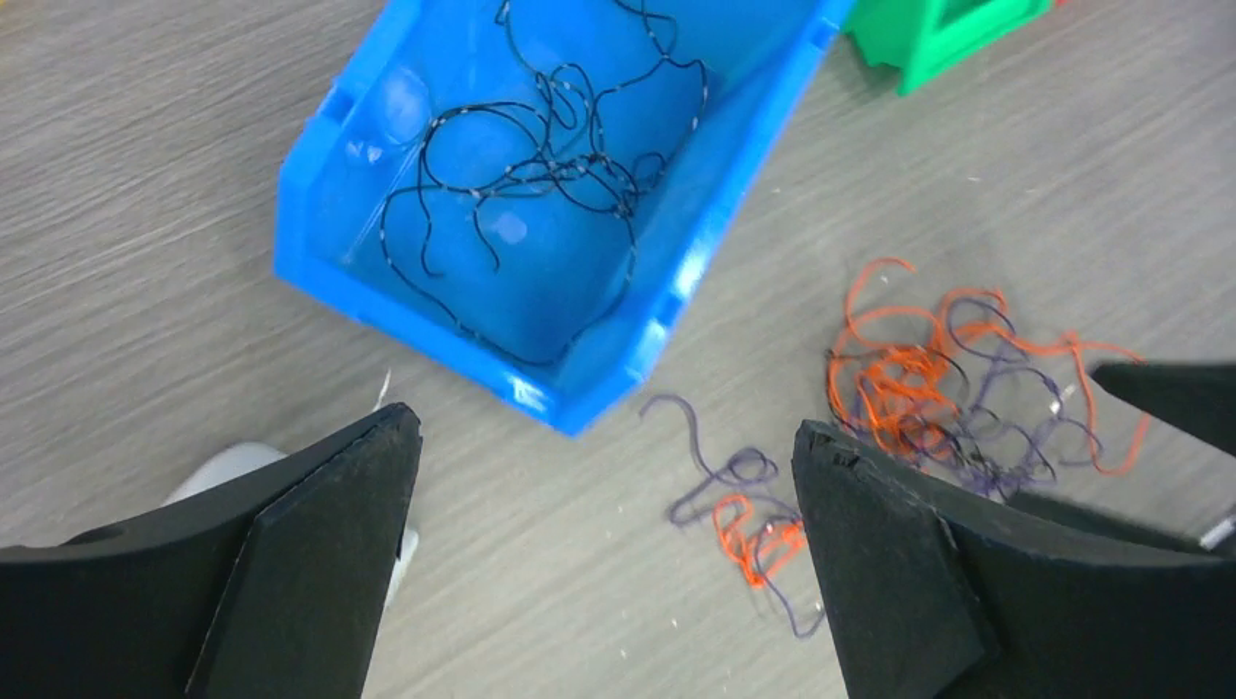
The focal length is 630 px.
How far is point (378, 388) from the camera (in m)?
0.331
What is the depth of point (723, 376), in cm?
37.6
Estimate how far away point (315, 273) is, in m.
0.269
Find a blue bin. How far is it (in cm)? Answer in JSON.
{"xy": [538, 299], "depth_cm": 34.6}
